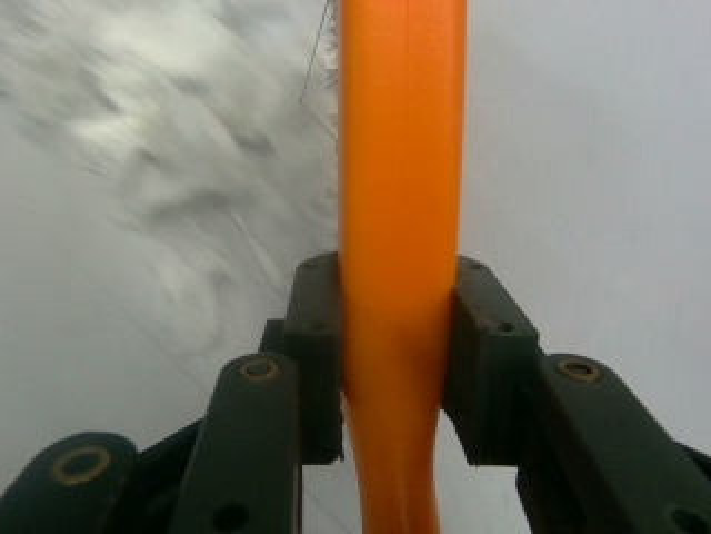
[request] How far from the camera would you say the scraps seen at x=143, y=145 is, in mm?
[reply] 200
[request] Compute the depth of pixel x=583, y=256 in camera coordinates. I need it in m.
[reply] 0.197
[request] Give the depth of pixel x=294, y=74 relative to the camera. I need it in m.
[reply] 0.209
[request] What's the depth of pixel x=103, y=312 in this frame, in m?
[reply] 0.185
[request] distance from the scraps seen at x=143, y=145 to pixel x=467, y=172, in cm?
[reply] 13.6
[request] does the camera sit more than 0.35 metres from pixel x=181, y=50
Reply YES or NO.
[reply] NO
